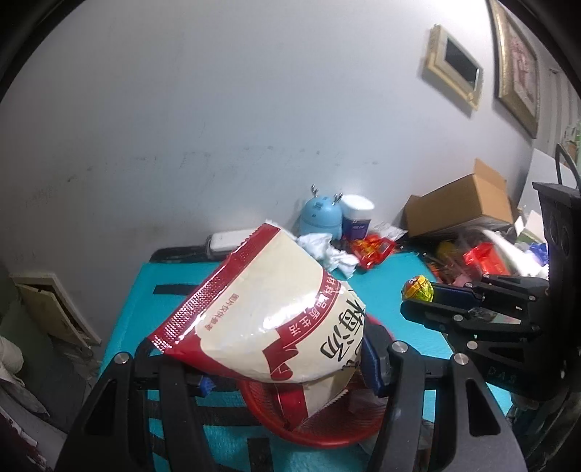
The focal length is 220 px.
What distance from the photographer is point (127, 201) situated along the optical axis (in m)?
0.368

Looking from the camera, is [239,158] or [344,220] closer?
[239,158]

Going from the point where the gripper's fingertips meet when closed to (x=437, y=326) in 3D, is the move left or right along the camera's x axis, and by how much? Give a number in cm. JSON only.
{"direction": "right", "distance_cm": 9.9}

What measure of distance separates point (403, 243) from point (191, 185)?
19.77 inches

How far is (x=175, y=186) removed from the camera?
1.255 feet

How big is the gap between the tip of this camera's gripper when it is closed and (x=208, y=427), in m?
0.188

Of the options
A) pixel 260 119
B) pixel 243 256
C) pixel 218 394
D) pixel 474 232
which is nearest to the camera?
pixel 243 256

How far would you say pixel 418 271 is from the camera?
411 mm

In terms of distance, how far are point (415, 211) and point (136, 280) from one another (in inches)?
24.77

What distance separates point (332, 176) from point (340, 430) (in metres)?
0.435

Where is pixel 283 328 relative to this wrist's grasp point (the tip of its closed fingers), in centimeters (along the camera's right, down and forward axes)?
(-0.2, -0.6, -5.6)

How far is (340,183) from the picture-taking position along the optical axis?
1.500 ft

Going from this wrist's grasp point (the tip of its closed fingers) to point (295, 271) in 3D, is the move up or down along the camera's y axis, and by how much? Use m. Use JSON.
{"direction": "up", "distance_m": 0.024}

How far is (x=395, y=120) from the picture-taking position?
0.394 m

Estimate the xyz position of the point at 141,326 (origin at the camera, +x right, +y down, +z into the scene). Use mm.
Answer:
(-217, 119, 258)

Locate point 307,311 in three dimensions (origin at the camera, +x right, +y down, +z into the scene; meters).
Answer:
(0.007, 0.024, 0.080)

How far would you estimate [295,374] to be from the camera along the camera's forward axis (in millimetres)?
71

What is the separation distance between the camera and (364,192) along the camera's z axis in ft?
1.580

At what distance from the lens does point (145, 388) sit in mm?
60

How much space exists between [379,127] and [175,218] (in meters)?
0.468

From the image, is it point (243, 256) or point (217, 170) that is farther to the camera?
point (217, 170)

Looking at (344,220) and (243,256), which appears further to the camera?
(344,220)

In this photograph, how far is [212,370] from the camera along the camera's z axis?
64 millimetres

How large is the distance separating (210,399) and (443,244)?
22.18 inches

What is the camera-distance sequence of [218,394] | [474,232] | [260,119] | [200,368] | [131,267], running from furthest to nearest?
[131,267]
[474,232]
[260,119]
[218,394]
[200,368]

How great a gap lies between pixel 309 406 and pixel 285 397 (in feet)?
0.044

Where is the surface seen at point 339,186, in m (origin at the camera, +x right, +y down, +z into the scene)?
(0.108, -0.126, 0.461)
